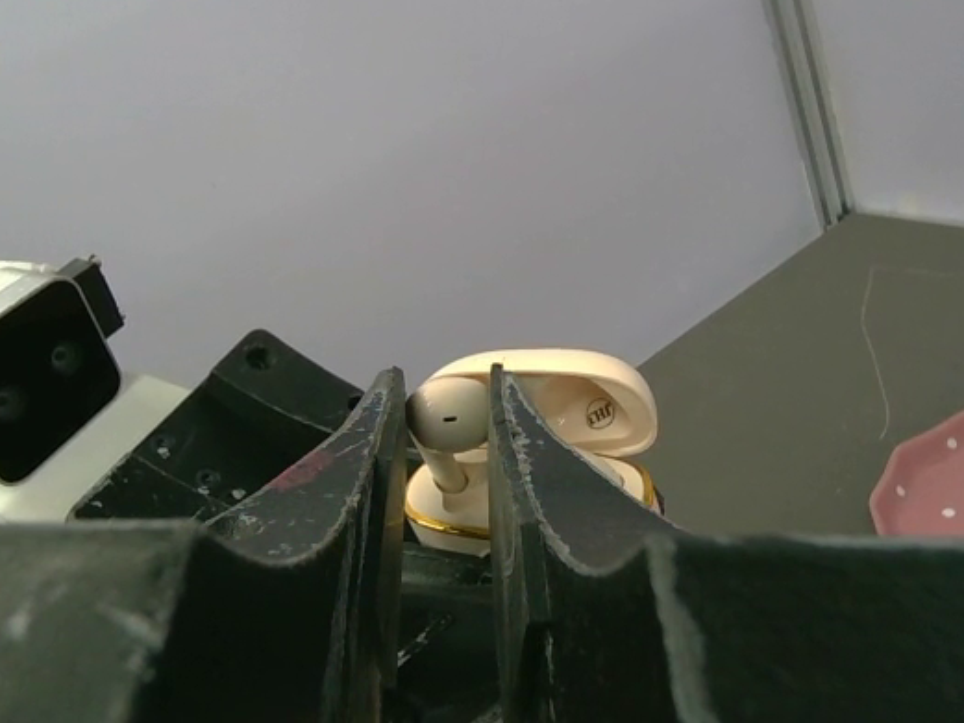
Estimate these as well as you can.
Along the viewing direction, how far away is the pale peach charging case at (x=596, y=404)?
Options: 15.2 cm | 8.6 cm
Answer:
15.2 cm
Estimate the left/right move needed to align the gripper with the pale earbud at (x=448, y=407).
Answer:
0.1 cm to the left
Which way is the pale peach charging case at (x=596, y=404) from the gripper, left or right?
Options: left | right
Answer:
right
